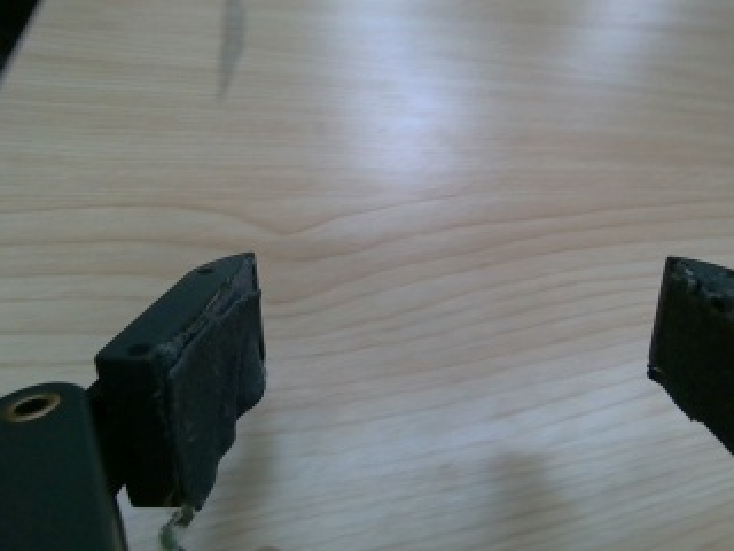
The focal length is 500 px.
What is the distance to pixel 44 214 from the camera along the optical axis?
145mm

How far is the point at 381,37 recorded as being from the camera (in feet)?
0.74

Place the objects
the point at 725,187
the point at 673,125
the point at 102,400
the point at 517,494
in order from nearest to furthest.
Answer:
the point at 102,400
the point at 517,494
the point at 725,187
the point at 673,125

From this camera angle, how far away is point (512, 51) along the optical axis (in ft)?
0.77

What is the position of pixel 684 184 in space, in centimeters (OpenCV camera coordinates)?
(12.6, -3.6, 18.7)

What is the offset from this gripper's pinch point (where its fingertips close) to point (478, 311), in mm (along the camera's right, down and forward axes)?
(13, 3, 27)

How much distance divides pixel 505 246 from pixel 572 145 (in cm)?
6.8

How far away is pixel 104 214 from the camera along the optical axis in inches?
5.79

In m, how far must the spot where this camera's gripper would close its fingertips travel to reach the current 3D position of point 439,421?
0.03

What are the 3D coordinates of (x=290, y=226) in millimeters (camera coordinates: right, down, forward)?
(-23, -15, 152)

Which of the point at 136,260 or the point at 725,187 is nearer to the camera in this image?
the point at 136,260

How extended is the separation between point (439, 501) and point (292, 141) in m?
0.12

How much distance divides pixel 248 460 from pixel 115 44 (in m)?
0.17

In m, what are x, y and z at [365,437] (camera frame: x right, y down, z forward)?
(0.000, 0.037, 0.115)

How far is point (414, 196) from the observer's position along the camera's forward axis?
165 millimetres

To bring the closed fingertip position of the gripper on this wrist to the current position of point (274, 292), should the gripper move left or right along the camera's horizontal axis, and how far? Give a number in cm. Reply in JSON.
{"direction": "left", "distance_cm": 4.4}

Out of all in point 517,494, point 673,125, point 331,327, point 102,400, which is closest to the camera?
point 102,400

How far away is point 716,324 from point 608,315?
71 mm

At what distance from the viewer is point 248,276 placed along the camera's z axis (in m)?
0.09

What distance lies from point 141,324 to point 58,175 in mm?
108

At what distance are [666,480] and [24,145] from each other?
20.3cm

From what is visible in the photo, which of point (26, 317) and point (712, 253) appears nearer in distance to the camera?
point (26, 317)

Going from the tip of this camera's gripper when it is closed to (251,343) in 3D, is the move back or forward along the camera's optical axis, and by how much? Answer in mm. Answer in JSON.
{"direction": "back", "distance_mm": 19}

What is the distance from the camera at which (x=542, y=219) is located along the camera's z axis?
16.5 cm

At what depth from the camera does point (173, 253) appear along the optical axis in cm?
14.1

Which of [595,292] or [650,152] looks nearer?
[595,292]

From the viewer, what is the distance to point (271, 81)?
196 millimetres
